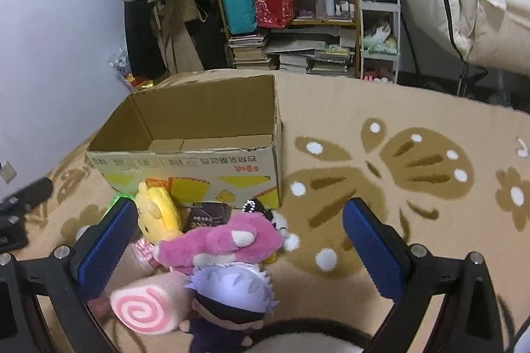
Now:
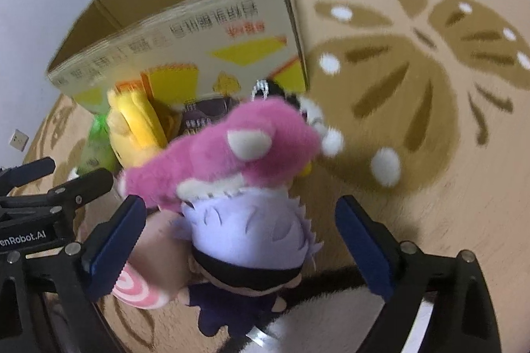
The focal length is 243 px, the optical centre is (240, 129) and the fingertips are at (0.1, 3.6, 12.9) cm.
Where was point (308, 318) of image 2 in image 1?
[267, 352]
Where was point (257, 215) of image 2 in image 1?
[240, 277]
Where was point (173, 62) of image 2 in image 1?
[195, 177]
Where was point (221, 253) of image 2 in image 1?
[216, 296]
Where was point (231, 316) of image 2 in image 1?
[214, 344]
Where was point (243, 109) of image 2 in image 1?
[239, 217]
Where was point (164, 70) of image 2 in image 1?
[187, 180]
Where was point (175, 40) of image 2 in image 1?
[200, 164]
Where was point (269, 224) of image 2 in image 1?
[247, 283]
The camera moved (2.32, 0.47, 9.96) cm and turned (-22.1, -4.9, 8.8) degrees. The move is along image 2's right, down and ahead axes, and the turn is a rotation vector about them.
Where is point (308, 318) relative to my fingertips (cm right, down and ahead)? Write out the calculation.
Same point in image 1: (267, 352)
Lens distortion: too large to triangulate
Estimated depth ≈ 11.9 cm
Right of the camera ≈ 4.5 cm
Down from the camera ≈ 12.4 cm
Offset = (right, down, depth) - fingertips = (4.5, 12.4, 11.9) - (0.1, 3.6, 12.9) = (4.4, 8.8, -1.0) cm
Would the fingertips close on that exact spot? no
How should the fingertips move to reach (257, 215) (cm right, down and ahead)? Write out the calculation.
Same point in image 1: (240, 277)
Lens distortion: too large to triangulate
Estimated depth ≈ 11.8 cm
Right of the camera = (x - centre x) × depth / focal length = (257 - 240) × 11.8 / 243 = 0.8 cm
Down from the camera = (y - centre y) × depth / focal length = (215 - 129) × 11.8 / 243 = 4.2 cm
Offset = (right, down, depth) - fingertips = (0.8, 4.2, 11.8) - (0.1, 3.6, 12.9) = (0.7, 0.6, -1.1) cm
Would the fingertips close on that exact spot? yes
